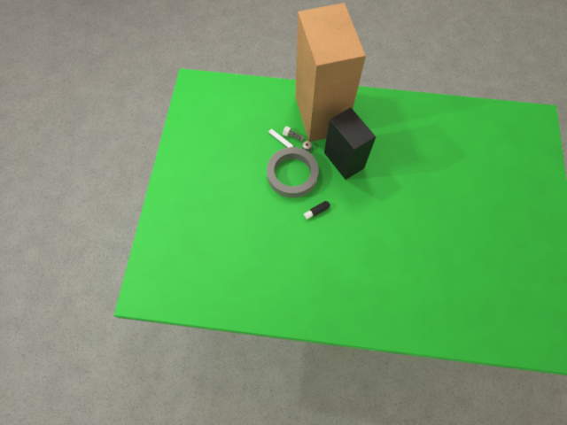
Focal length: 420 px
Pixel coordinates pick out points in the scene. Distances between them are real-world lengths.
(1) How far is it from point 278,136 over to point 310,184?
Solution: 5.5 in
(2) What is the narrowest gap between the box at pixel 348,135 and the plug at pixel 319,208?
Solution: 2.6 in
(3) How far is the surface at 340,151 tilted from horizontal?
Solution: 90°
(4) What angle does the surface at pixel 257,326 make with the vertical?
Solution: 90°
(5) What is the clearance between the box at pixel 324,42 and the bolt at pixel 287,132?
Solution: 0.4 in
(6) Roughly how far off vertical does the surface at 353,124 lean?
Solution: 90°
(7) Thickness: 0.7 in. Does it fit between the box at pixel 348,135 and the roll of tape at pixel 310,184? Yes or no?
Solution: yes
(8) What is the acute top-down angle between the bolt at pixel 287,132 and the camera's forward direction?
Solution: 60°
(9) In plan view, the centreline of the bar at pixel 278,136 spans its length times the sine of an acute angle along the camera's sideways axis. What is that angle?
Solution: 47°
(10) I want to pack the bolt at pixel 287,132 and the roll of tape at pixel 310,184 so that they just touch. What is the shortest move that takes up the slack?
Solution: 1.0 in
